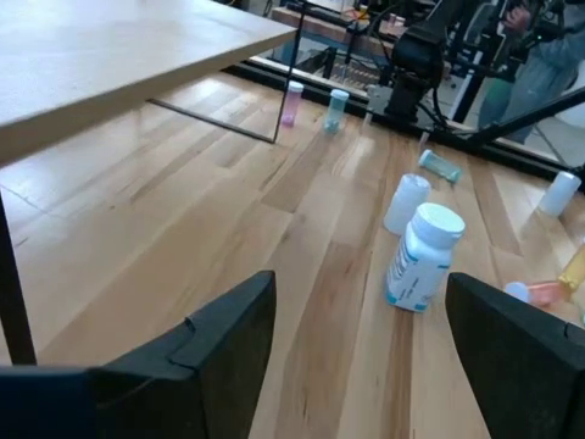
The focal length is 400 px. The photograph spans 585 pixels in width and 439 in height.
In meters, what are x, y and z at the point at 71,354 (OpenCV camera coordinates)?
(-0.129, 0.079, 0.243)

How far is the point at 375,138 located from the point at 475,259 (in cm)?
29.8

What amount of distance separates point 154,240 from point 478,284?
11.46 inches

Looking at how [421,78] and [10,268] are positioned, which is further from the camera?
[421,78]

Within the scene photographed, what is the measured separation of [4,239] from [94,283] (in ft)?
0.489

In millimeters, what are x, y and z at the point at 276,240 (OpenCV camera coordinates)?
(-14, 20, 368)

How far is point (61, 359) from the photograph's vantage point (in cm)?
24.0

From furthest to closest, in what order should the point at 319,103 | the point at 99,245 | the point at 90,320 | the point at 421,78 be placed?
the point at 319,103
the point at 421,78
the point at 99,245
the point at 90,320

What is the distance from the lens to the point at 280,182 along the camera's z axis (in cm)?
45.9

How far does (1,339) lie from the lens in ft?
0.797

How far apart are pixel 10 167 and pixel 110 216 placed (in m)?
0.110

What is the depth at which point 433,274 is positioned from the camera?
11.83 inches

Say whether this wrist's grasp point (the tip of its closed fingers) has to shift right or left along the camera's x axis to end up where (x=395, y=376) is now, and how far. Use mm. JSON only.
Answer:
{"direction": "right", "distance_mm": 51}

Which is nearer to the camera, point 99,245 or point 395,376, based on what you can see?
point 395,376

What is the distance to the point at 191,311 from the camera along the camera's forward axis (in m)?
0.285

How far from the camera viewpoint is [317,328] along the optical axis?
29.3 cm

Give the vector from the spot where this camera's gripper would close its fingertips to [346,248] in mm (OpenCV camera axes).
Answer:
(32, 8, 274)

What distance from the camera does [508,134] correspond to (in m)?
0.720

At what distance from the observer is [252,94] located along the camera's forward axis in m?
0.680

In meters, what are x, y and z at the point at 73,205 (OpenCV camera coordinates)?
(-0.183, -0.012, 0.352)

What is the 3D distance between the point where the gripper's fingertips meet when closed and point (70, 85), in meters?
0.163

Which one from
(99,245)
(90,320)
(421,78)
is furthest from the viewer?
(421,78)

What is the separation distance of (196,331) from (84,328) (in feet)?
0.731

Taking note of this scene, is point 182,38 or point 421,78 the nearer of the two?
point 182,38

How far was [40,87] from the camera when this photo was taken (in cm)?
17.8

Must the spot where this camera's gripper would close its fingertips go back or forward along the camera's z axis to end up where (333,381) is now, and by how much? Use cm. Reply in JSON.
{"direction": "forward", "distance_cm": 15.3}

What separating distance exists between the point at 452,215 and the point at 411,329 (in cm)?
9.8
